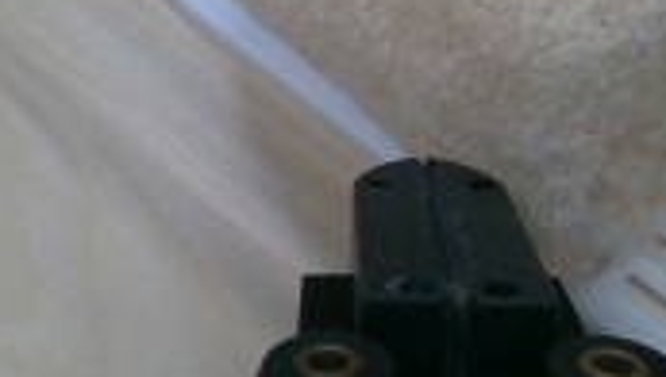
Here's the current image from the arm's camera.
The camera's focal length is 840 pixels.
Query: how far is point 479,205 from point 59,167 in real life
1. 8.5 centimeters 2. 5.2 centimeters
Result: 1
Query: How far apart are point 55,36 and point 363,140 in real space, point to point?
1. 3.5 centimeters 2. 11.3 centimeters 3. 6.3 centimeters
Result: 3
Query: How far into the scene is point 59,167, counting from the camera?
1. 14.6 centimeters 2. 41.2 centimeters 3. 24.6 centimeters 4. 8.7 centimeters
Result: 1
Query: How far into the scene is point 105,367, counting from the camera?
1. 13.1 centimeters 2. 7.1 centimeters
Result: 1
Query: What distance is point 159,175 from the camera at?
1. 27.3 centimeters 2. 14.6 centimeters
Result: 2
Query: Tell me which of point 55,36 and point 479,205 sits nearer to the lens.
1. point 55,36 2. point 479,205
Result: 2
